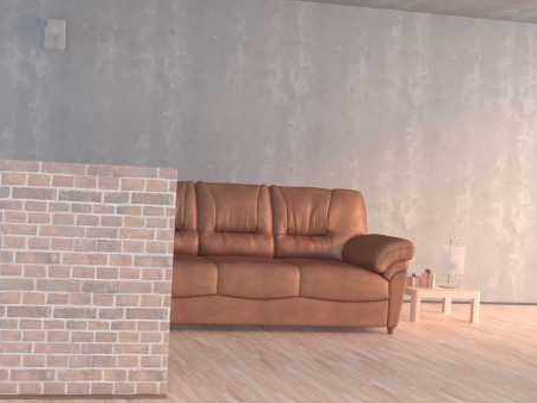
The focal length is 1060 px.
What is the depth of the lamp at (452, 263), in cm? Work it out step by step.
Opposite edges: (454, 243), (451, 287)
Physical size ≈ 34.5 cm
Size in pixels = √((454 - 451)² + (287 - 243)²) = 44 px
Depth = focal length × physical size / size in pixels = 1060 × 34.5 / 44 = 831.1 cm
